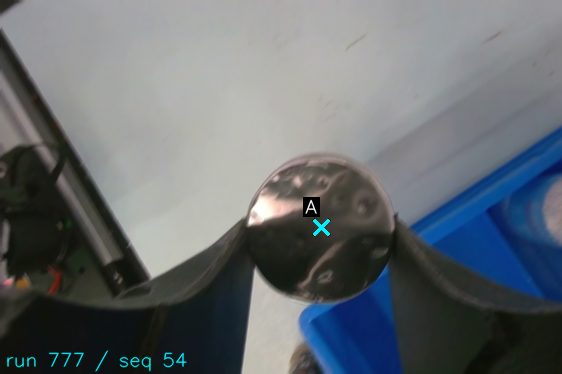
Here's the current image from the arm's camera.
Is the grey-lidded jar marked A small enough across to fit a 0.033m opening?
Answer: No.
